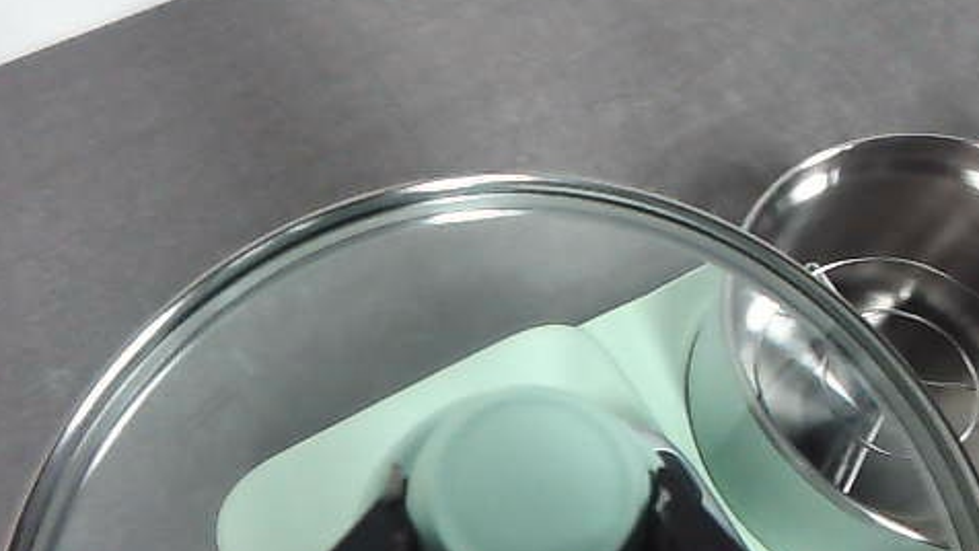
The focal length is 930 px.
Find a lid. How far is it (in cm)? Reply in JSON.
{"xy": [408, 321], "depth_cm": 44.5}
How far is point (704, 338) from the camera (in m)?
0.392
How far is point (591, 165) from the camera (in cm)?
51.2
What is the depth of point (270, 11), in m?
0.555
